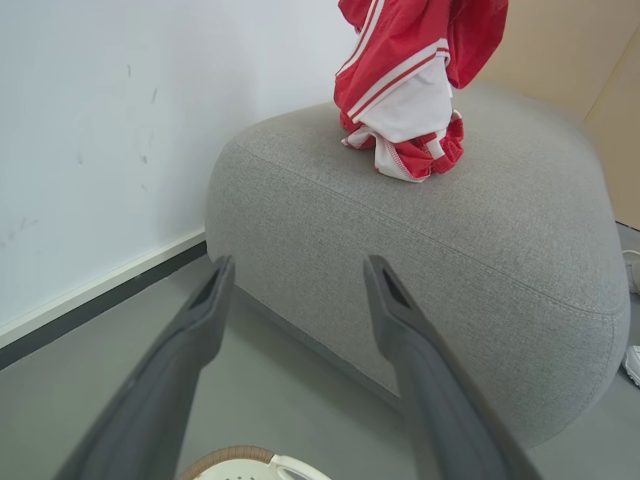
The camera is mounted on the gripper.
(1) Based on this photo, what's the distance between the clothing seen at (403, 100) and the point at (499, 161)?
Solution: 207 millimetres
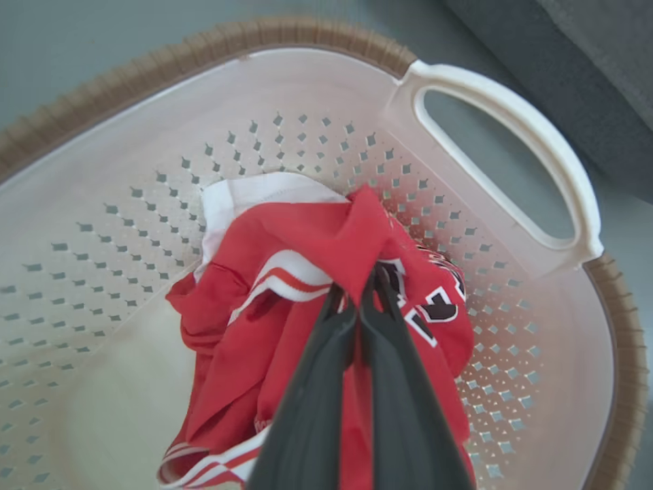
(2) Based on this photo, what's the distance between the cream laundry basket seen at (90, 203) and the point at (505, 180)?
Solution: 339 millimetres
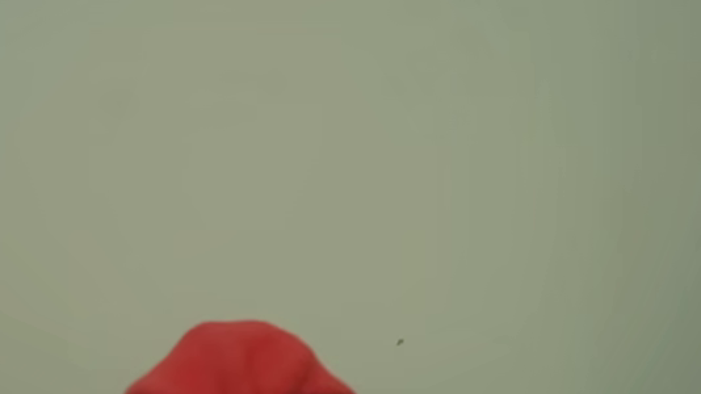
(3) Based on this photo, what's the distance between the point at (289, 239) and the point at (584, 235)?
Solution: 234 millimetres
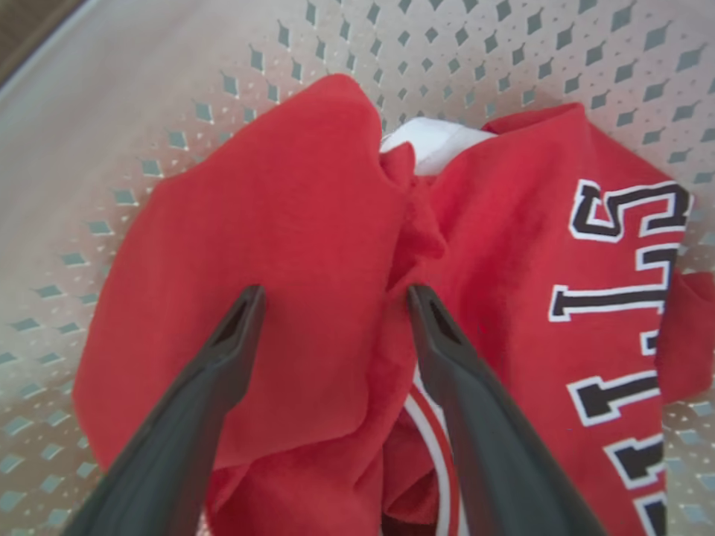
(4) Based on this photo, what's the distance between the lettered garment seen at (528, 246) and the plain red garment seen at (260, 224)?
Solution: 91 millimetres
